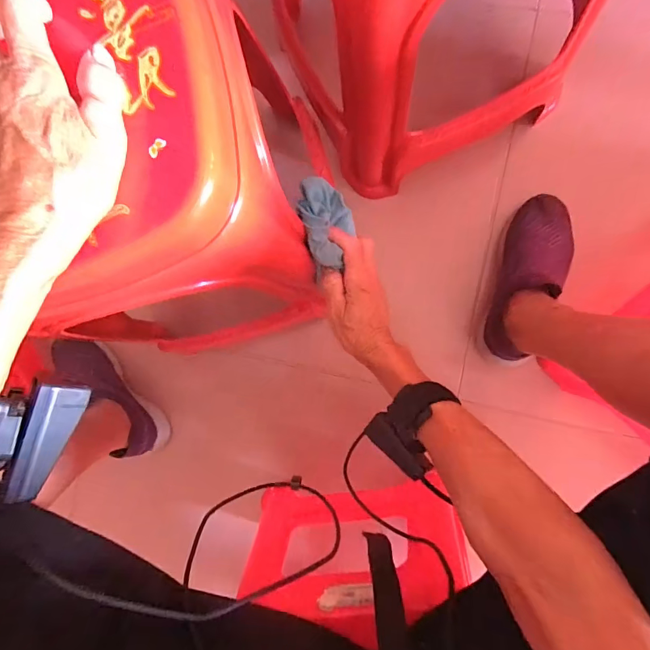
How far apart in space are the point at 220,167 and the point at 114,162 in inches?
2.29

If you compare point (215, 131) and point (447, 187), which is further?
point (447, 187)

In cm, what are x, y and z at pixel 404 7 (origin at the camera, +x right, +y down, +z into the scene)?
(6.2, -24.6, 31.9)

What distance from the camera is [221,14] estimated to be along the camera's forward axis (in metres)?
0.29

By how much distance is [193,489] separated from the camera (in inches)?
24.90

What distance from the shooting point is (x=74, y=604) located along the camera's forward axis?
32.9 cm

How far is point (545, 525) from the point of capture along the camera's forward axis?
0.26 metres

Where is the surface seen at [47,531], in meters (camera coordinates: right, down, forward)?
(-0.224, 0.167, 0.340)

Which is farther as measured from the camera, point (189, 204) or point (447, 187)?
point (447, 187)

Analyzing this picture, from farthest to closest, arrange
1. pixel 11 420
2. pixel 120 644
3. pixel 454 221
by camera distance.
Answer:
pixel 454 221, pixel 120 644, pixel 11 420

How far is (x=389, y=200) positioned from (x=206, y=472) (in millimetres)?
542

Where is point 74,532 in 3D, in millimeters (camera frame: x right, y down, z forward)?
(-214, 177, 358)

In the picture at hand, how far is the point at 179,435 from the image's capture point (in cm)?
69.7

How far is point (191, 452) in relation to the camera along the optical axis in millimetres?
692

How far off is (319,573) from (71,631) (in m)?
0.23

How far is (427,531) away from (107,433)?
459 millimetres

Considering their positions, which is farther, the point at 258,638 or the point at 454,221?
the point at 454,221

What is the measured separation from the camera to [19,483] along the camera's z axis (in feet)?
0.78

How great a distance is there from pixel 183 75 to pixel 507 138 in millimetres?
536

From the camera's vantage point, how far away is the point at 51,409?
0.24 meters

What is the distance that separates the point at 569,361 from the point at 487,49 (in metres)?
0.48

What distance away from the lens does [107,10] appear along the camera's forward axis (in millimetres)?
244

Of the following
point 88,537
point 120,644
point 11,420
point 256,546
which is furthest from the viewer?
point 256,546
